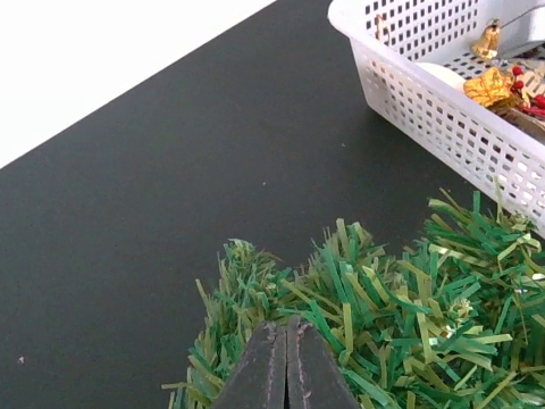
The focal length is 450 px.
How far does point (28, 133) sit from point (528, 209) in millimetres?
446

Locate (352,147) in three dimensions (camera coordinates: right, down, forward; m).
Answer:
(0.075, -0.054, 0.415)

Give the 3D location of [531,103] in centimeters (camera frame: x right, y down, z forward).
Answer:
(24.9, -9.6, 41.5)

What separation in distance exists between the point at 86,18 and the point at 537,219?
0.42 metres

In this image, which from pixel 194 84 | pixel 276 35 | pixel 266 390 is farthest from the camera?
pixel 276 35

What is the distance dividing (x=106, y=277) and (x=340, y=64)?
1.072 feet

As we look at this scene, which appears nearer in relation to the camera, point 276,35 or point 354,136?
point 354,136

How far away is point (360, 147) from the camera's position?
0.41 meters

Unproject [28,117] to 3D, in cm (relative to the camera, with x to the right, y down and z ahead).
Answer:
(-23.2, -8.3, 42.7)

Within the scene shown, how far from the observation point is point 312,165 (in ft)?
1.33

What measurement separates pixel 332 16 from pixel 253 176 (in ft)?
0.50

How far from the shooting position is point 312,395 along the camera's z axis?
2.47 inches

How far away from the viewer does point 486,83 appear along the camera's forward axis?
38.5 centimetres

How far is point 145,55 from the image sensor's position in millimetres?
485

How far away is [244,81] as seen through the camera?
484 mm

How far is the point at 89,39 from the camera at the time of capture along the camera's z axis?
42.9cm

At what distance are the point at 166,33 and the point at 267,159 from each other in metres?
0.20

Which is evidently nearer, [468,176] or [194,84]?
[468,176]

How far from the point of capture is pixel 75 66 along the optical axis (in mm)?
434

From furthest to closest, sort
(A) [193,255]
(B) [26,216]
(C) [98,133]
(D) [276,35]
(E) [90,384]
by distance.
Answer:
1. (D) [276,35]
2. (C) [98,133]
3. (B) [26,216]
4. (A) [193,255]
5. (E) [90,384]

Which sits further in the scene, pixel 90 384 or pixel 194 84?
pixel 194 84

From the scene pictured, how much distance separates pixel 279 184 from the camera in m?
0.40

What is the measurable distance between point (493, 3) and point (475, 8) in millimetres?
22
